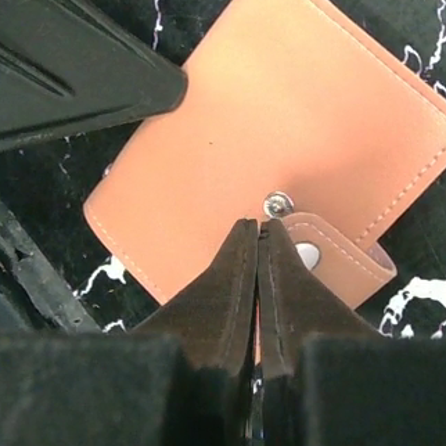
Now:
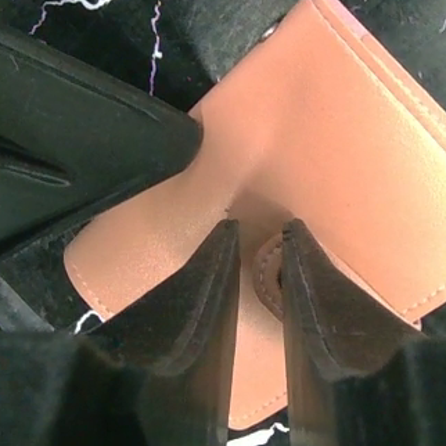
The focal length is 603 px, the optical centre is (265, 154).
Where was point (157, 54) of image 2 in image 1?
[158, 28]
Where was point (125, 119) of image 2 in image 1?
[115, 52]
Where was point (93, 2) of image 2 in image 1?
out of view
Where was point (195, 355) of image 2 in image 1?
on the gripper
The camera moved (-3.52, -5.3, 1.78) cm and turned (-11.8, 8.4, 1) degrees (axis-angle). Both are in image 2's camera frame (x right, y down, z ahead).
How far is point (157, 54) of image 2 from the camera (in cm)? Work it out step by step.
Match in image 1: (158, 28)
Lens distortion: small
Without the rotation = (158, 28) rotated by (11.8, -8.4, -1) degrees = (49, -115)
Shift in y = -115 - 54 = -169 px
Pixels from centre = -115 - 154 = -269 px
Depth = (focal length * move down - pixels from centre * move ahead) / shift = (603 * (-5.3) - (-269) * 1.78) / (-169) = (-3195.9 - (-478.82)) / (-169) = -2717.08 / (-169) = 16.1 cm
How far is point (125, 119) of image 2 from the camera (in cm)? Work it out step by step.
Match in image 1: (115, 52)
Lens distortion: small
Without the rotation = (115, 52) rotated by (11.8, -8.4, -1) degrees = (1, -88)
Shift in y = -88 - 119 = -207 px
Pixels from centre = -88 - 154 = -242 px
Depth = (focal length * move down - pixels from centre * move ahead) / shift = (603 * (-5.3) - (-242) * 1.78) / (-207) = (-3195.9 - (-430.76)) / (-207) = -2765.14 / (-207) = 13.4 cm
